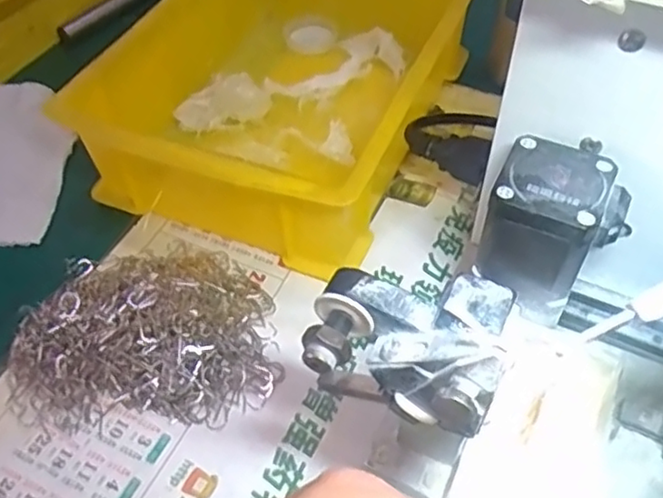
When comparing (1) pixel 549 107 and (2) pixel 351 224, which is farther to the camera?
(2) pixel 351 224

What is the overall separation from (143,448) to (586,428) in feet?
0.654

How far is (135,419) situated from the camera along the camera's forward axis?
0.312 m

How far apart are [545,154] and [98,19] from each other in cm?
39.8

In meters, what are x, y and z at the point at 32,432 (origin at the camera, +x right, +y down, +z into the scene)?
(-0.141, 0.086, 0.310)

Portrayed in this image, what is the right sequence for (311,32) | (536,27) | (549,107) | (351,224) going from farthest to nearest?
(311,32)
(351,224)
(549,107)
(536,27)

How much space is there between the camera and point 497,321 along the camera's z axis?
0.659 feet

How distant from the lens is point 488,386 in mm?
172

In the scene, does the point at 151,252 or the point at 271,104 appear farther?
the point at 271,104

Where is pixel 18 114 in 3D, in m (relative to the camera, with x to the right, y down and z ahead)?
(-0.200, -0.086, 0.420)

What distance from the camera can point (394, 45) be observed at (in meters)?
0.477

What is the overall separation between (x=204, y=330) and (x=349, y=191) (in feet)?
0.332

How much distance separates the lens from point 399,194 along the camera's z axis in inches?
15.87

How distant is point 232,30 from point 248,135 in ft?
0.299

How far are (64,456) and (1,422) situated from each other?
0.038 m

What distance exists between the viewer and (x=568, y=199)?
0.251 metres

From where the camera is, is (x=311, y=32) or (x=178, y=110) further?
(x=311, y=32)

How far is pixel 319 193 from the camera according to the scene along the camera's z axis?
30.6 cm

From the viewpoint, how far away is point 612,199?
0.825 ft

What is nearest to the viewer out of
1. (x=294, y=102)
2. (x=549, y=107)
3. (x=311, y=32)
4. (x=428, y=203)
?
(x=549, y=107)

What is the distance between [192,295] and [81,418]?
0.259ft

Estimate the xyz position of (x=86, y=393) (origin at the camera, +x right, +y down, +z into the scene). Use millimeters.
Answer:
(-119, 70, 319)

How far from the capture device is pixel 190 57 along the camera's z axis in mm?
424
